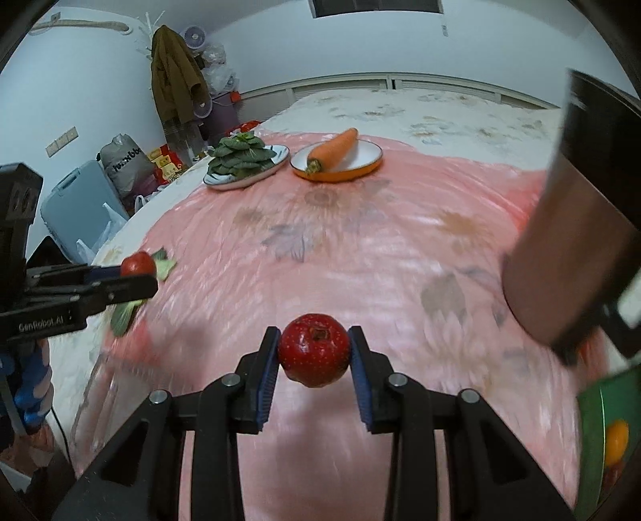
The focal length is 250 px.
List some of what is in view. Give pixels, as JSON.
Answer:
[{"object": "orange fruit", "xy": [616, 440]}, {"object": "green container", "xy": [601, 424]}]

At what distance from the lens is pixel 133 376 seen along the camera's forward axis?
0.199 meters

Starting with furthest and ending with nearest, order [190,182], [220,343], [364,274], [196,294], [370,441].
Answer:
1. [190,182]
2. [196,294]
3. [364,274]
4. [220,343]
5. [370,441]

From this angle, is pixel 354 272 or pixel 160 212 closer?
pixel 354 272

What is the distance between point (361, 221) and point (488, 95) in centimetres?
182.7

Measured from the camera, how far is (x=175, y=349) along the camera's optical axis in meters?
0.219

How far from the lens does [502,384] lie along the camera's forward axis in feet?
0.450

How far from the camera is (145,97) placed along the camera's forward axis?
45.76 inches

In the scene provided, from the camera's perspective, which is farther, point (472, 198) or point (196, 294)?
point (472, 198)

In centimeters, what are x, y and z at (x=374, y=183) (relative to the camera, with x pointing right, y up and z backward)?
(9.5, 13.3, -35.9)

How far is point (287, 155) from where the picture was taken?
457 mm

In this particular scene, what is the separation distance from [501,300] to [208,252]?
0.352 meters

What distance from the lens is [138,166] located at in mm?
1137

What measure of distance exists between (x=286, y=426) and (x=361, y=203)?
0.280 meters

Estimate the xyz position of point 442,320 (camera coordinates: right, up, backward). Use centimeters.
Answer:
(11.1, -4.3, -18.9)

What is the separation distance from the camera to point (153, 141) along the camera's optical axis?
4.573ft

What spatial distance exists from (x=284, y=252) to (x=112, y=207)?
4.541ft

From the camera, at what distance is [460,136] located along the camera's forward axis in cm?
46.5
